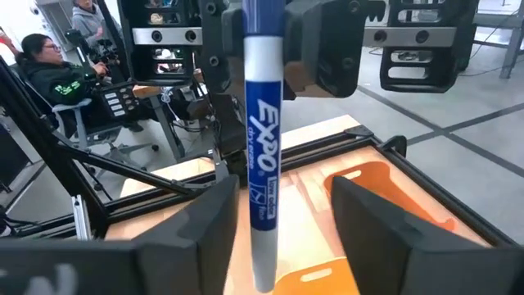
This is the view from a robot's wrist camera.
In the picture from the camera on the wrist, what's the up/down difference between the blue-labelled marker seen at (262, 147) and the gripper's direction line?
Up 0.022 m

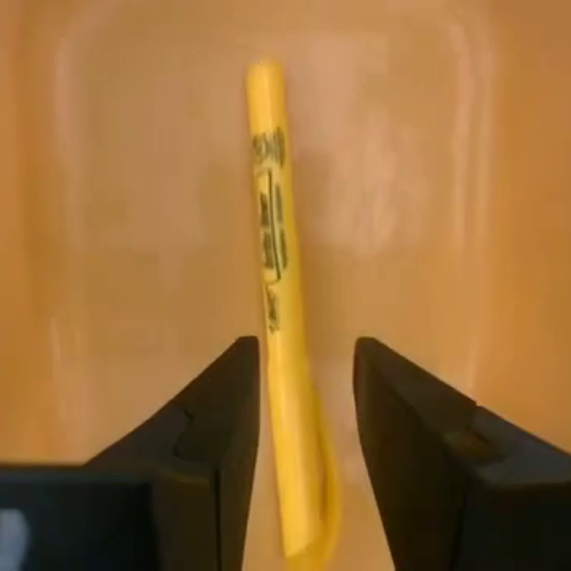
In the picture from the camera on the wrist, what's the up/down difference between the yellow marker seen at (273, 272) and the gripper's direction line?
Up 0.014 m

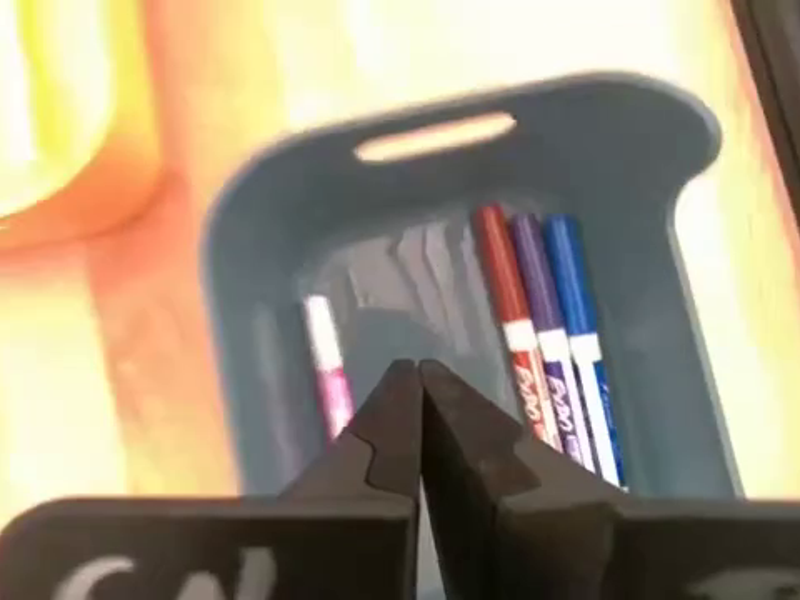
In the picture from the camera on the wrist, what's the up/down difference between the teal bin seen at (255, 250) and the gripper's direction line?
Up 0.011 m

